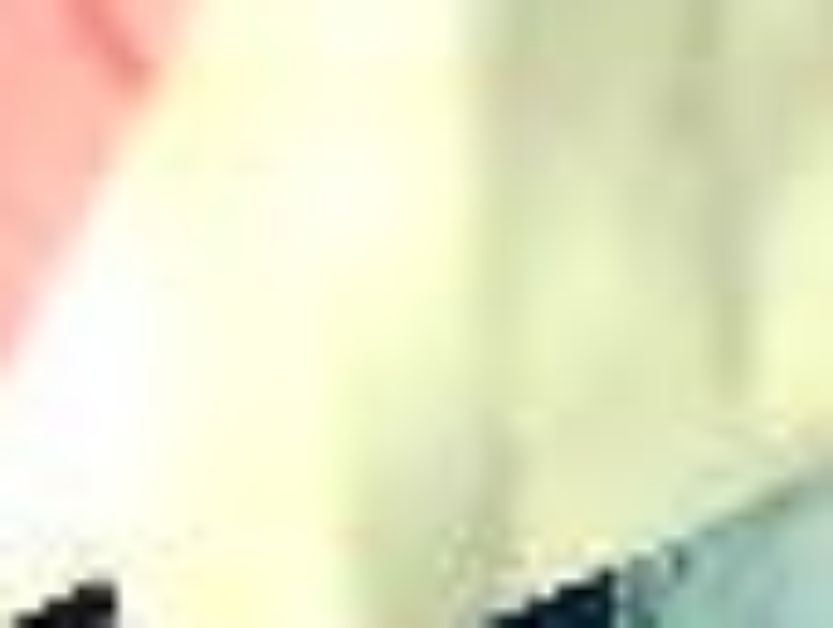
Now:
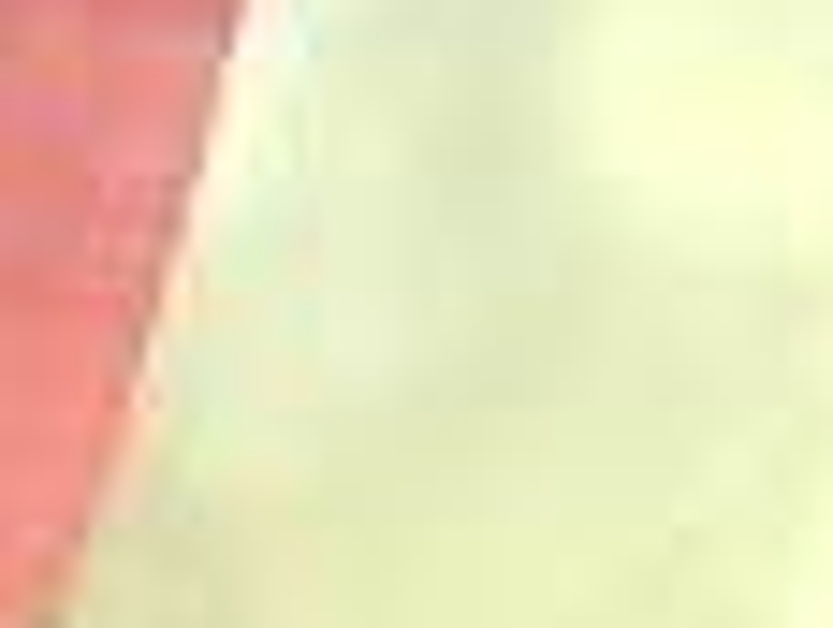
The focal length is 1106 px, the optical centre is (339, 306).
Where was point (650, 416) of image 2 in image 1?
[176, 437]
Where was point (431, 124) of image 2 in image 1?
[99, 302]
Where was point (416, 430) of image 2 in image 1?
[79, 412]
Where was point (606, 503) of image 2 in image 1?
[154, 470]
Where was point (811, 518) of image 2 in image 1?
[261, 517]
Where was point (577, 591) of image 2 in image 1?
[139, 508]
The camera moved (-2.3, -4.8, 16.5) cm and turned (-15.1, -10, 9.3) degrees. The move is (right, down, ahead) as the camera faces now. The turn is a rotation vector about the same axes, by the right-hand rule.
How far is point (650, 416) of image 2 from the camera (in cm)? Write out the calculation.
Same point in image 1: (176, 437)
Lens distortion: small
Corrected for the turn = (176, 437) rotated by (15.1, 10, -9.3) degrees = (370, 153)
Shift in x = 370 − 650 = -280 px
Pixels from centre = 370 − 339 = 31 px
Depth = (focal length × move right − pixels from centre × move ahead) / shift = (1106 × (-2.3) − 31 × 16.5) / (-280) = (-2543.8 − 511.5) / (-280) = -3055.3 / (-280) = 10.9 cm
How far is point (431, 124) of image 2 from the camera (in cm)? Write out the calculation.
Same point in image 1: (99, 302)
Lens distortion: small
Corrected for the turn = (99, 302) rotated by (15.1, 10, -9.3) degrees = (270, 32)
Shift in x = 270 − 431 = -161 px
Pixels from centre = 270 − 339 = -69 px
Depth = (focal length × move right − pixels from centre × move ahead) / shift = (1106 × (-2.3) − (-69) × 16.5) / (-161) = (-2543.8 − (-1138.5)) / (-161) = -1405.3 / (-161) = 8.7 cm
